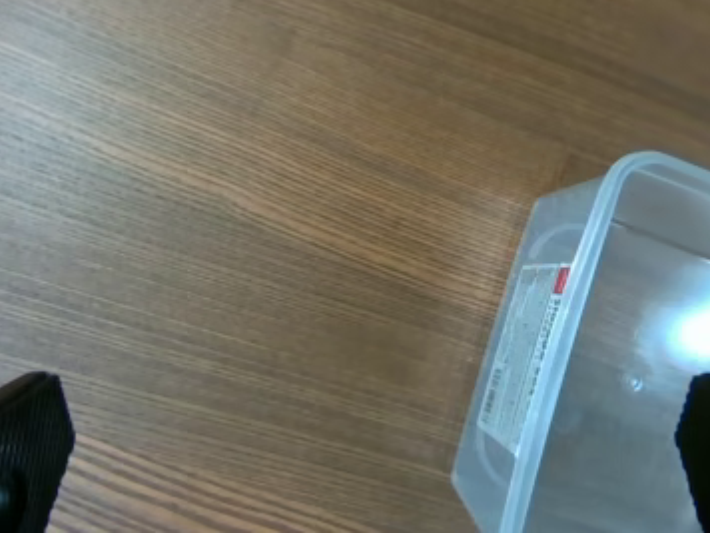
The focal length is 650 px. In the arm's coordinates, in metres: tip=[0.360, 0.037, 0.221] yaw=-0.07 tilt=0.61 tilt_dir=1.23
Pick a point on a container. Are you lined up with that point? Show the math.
Container: pixel (683, 276)
Where the gripper would land, going straight down: (290, 300)
Error right in the picture ≈ 0.222 m
Error up in the picture ≈ 0.013 m
Picture right, in the arm's axes = (cos(yaw), sin(yaw)) = (cos(-0.07), sin(-0.07)) = (0.998, -0.070)
Picture up, in the arm's axes = (-sin(yaw), cos(yaw)) = (0.070, 0.998)
Move = error right × picture right + error up × picture up = 0.222 × (0.998, -0.070) + 0.013 × (0.070, 0.998) = (0.222, -0.003) m
Target = tip + move = (0.360, 0.037) + (0.222, -0.003) = (0.582, 0.034) m
Length of the move = √(0.222² + (-0.003)²) = 0.222 m
Lined up (within 0.02 m)? 0.222 ≥ 0.02, so no
